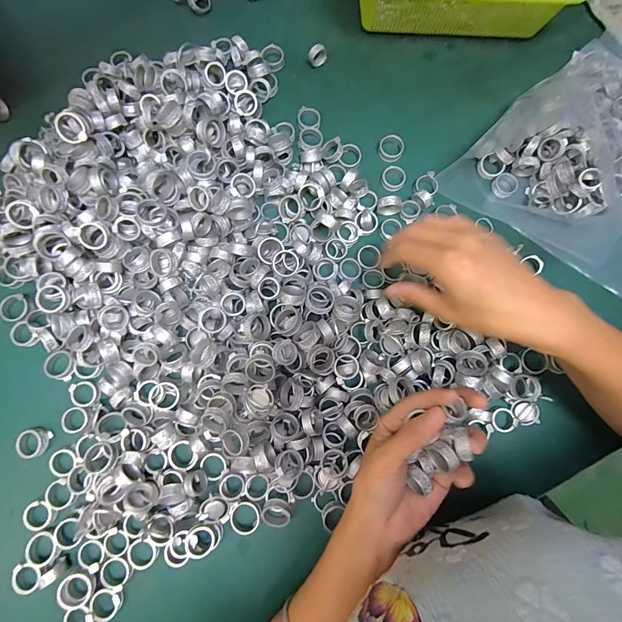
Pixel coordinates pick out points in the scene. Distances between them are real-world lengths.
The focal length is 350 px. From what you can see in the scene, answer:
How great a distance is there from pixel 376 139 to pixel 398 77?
0.090 metres

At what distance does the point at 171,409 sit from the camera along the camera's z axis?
13.12 inches

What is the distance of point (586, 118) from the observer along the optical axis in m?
0.380

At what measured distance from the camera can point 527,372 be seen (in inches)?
13.74

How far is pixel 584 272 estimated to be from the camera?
0.379 m

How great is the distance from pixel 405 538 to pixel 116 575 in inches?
10.50

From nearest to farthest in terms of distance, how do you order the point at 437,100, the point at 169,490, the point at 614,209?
the point at 169,490
the point at 614,209
the point at 437,100

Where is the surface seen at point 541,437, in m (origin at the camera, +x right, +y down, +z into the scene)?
(0.226, 0.124, 0.341)

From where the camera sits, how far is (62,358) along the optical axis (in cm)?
35.8

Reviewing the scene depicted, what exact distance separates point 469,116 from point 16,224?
494mm

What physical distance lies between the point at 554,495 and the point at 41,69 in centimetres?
146.9

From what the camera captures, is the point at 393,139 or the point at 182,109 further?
the point at 393,139

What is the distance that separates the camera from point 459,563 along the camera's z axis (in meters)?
0.210

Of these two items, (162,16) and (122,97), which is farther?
(162,16)

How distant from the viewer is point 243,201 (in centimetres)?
34.8

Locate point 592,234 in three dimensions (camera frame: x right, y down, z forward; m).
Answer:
(0.304, -0.083, 0.376)

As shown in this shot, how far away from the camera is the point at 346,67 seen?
16.85 inches

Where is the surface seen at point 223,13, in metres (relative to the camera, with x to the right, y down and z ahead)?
(-0.109, -0.368, 0.431)

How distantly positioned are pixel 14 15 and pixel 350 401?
24.10 inches

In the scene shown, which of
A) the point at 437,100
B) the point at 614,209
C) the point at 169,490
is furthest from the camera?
the point at 437,100

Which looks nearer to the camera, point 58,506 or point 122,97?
point 58,506

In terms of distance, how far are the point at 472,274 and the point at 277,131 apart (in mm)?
283

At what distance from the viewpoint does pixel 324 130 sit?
0.415 metres
